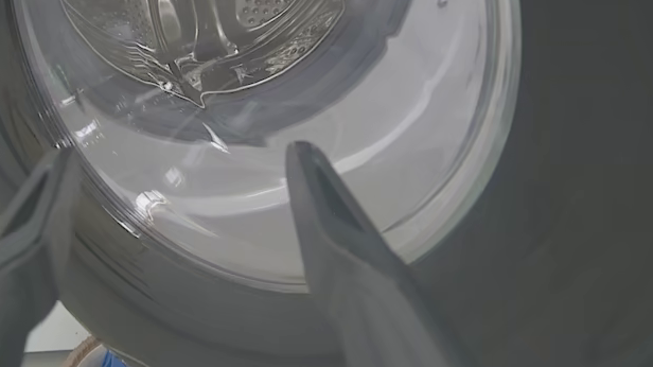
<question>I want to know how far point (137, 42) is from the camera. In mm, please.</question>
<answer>436</answer>
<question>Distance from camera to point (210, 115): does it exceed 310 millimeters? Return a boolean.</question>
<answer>true</answer>
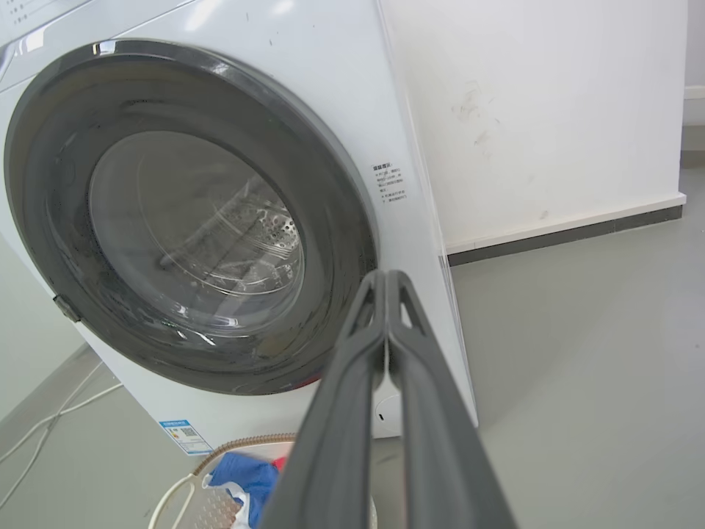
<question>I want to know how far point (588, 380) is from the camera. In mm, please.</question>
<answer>657</answer>
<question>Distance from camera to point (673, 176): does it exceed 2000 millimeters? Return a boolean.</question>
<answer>false</answer>
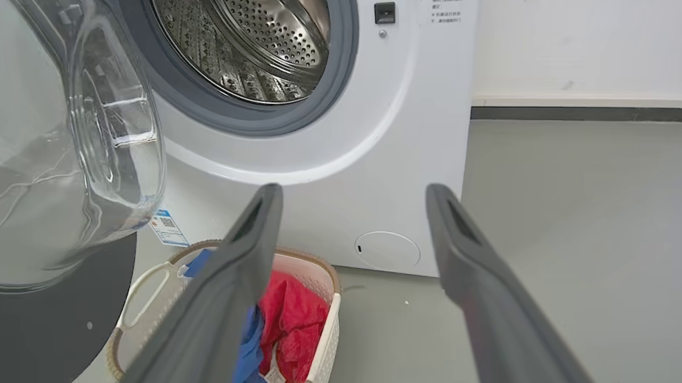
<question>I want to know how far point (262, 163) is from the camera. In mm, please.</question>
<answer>579</answer>
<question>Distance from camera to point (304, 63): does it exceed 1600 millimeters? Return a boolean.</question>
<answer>false</answer>
